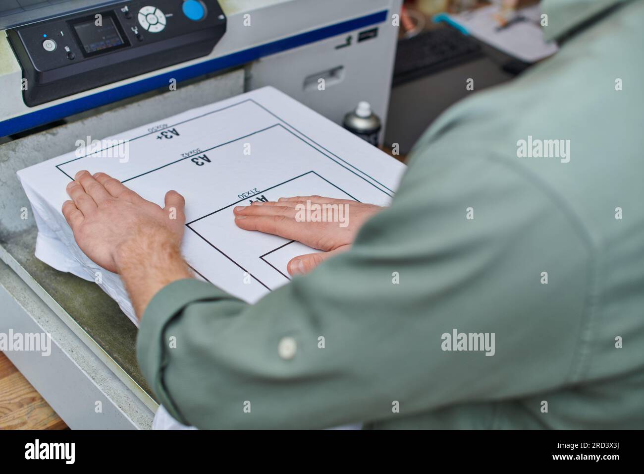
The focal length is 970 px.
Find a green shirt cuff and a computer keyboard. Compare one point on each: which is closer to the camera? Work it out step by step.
Green shirt cuff: at (157, 327), depth ≈ 112.1 cm
Computer keyboard: at (433, 53), depth ≈ 234.8 cm
Comparison: 112.1 < 234.8
Answer: green shirt cuff
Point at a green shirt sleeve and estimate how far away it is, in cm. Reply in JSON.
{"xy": [389, 311], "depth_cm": 97.3}
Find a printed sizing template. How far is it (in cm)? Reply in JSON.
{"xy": [225, 180], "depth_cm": 142.6}
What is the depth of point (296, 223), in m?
1.318
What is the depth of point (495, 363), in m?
0.992
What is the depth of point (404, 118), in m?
2.118
